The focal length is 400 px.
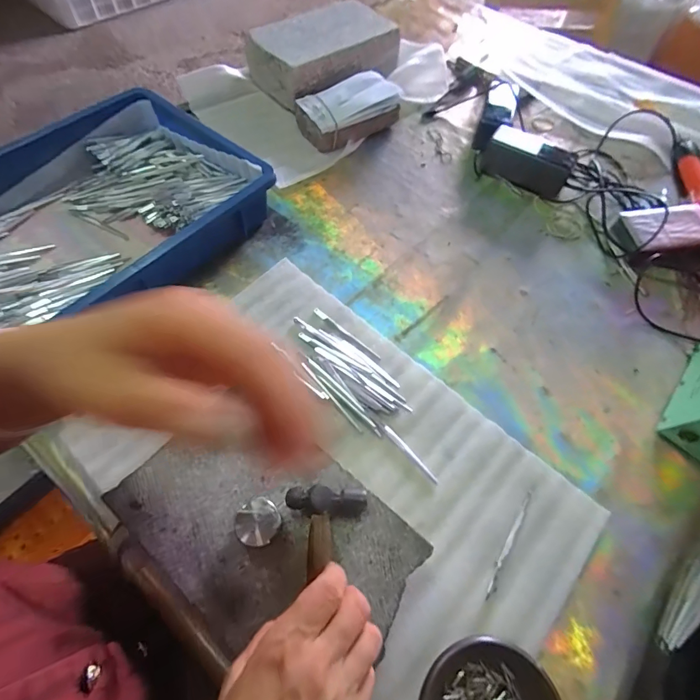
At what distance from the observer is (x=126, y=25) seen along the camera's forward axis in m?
1.921

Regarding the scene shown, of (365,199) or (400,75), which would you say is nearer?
(365,199)

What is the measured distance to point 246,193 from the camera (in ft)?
1.602

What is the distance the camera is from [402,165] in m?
0.646

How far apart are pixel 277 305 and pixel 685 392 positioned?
1.580 ft

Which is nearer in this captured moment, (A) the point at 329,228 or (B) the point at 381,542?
(B) the point at 381,542

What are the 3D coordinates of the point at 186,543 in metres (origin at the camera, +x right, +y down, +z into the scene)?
(-0.131, 0.155, 0.317)

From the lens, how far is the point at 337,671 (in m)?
0.236

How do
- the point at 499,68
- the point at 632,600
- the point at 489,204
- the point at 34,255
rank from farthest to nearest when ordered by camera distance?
the point at 499,68, the point at 489,204, the point at 34,255, the point at 632,600

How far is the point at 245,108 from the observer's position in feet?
2.309

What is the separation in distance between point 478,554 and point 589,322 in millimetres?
334

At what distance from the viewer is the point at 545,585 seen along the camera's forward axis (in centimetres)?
36.0

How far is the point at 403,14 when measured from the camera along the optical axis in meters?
0.963

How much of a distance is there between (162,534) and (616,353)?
0.536 meters

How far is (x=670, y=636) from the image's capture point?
14.05 inches

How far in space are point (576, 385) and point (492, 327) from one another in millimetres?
117

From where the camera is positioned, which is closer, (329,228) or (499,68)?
(329,228)

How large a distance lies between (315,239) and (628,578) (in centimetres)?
51.7

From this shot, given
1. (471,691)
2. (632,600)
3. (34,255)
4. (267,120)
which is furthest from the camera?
(267,120)

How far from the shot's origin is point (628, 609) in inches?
14.27

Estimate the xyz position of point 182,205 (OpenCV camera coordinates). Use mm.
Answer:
(-213, -184, 504)

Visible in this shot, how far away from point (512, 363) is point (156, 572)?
1.424ft

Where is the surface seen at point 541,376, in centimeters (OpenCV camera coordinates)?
(22.9, 3.2, 47.5)
